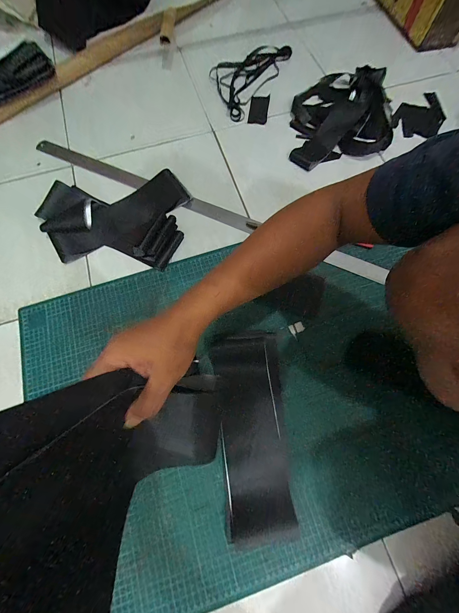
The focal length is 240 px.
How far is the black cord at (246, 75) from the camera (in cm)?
71.7
